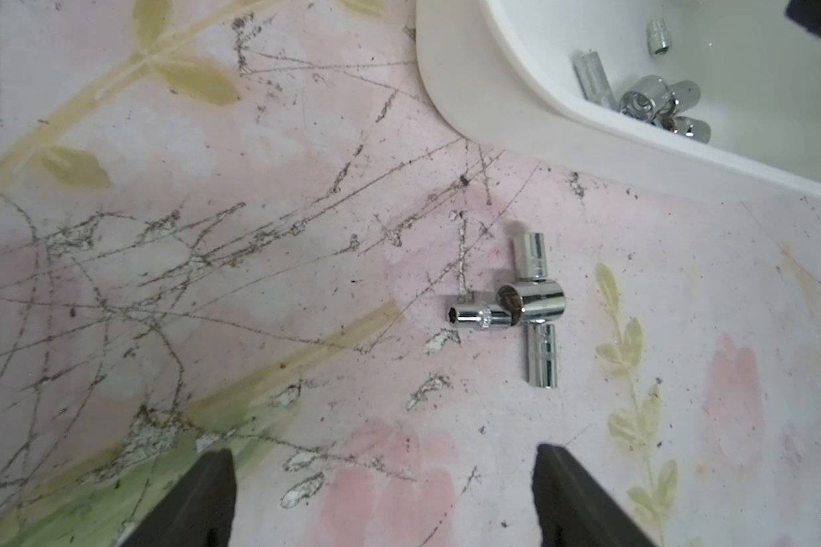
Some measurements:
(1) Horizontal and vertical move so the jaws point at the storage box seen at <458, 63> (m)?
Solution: 0.027m to the right and 0.063m up
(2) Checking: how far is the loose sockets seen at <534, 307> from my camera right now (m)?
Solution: 0.188m
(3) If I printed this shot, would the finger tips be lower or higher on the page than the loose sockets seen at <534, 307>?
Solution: lower
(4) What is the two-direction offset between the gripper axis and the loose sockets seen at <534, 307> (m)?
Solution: 0.063m to the right and 0.027m down
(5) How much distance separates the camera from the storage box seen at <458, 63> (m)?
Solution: 0.165m
